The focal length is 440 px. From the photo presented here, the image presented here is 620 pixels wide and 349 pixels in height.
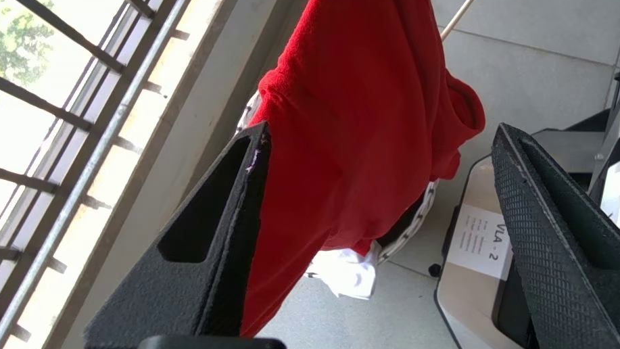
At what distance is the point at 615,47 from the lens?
38.18 inches

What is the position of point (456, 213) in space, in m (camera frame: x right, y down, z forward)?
(0.256, 0.068, 0.755)

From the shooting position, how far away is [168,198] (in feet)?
3.334

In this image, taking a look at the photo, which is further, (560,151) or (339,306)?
(339,306)

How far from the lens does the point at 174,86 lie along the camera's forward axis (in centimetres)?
90.9

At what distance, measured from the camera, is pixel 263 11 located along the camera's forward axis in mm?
1100

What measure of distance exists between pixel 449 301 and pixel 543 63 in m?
0.649

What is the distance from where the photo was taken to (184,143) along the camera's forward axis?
1004 millimetres

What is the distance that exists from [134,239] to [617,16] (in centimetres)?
122.1

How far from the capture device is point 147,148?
0.889 m

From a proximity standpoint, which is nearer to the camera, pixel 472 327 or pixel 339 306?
pixel 472 327

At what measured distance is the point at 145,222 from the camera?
3.181 feet

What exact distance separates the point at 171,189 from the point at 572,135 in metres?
0.824

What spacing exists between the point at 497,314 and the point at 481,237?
12.1 centimetres

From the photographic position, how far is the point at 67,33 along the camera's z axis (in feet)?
2.490

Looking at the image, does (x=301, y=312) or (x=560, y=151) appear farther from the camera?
(x=301, y=312)

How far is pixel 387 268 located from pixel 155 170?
0.543 meters

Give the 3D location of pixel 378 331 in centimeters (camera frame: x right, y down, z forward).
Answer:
(15.0, 33.8, 95.3)

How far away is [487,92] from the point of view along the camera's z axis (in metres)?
1.021

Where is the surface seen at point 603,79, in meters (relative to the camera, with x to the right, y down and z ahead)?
(0.682, -0.220, 0.958)

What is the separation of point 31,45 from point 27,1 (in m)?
0.098
